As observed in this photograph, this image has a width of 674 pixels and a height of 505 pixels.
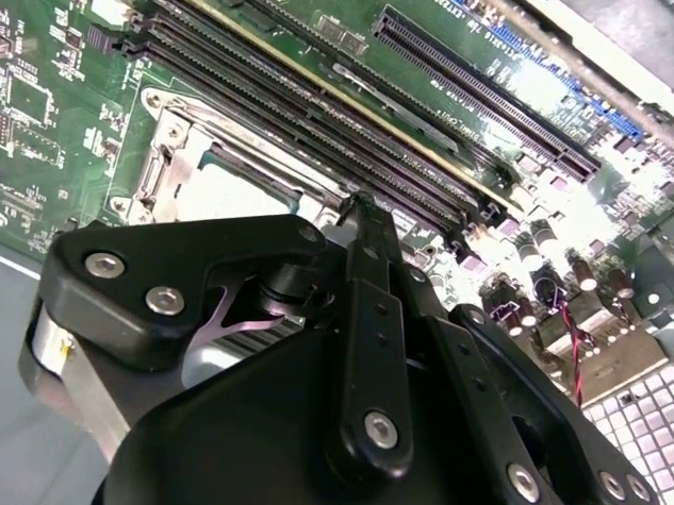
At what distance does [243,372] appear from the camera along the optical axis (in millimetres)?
72

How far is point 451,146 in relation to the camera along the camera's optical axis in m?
0.137

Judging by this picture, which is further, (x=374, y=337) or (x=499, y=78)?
(x=499, y=78)

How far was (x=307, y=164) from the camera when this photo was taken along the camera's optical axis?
0.166m

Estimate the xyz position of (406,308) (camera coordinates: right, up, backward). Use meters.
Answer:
(0.018, -0.015, -0.112)

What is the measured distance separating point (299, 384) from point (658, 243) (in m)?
0.160

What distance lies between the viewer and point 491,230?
158 mm

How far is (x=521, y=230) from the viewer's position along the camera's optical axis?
17.3cm

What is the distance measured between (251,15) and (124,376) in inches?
4.12

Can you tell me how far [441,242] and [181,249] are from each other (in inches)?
4.81

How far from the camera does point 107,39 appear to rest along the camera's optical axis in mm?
131

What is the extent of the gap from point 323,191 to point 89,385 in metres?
0.116

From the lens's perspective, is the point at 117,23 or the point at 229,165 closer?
the point at 117,23

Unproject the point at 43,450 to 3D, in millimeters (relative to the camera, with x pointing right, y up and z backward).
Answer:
(-120, -81, -171)

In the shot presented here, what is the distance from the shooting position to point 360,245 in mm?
123

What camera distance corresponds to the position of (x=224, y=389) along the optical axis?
67 millimetres

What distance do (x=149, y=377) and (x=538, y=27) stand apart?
3.54 inches

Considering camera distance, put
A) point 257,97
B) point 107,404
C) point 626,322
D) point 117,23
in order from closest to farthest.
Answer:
point 107,404, point 117,23, point 257,97, point 626,322

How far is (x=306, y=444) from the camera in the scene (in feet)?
0.213

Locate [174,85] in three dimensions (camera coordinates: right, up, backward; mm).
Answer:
(-61, 62, -156)

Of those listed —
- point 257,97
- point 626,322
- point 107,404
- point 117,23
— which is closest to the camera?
point 107,404

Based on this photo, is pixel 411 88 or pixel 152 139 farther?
pixel 152 139

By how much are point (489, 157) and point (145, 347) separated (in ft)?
0.426
